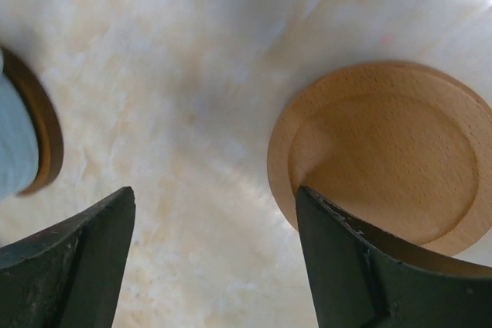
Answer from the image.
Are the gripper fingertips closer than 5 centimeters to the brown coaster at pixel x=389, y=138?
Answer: No.
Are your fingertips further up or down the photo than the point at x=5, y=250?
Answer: Up.
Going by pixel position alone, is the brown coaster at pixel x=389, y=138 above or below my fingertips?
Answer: Above.
